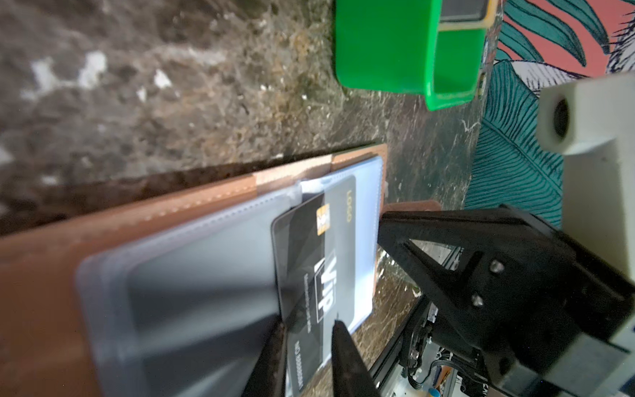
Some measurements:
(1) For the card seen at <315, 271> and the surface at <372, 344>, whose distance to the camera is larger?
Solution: the surface at <372, 344>
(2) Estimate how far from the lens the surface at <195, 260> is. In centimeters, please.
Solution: 6 centimeters
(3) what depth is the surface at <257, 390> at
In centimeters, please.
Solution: 6 centimeters
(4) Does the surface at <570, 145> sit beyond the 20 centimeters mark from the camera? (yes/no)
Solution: no
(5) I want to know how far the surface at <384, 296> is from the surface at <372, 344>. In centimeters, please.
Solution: 4 centimeters
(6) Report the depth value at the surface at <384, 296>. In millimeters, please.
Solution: 220 millimeters
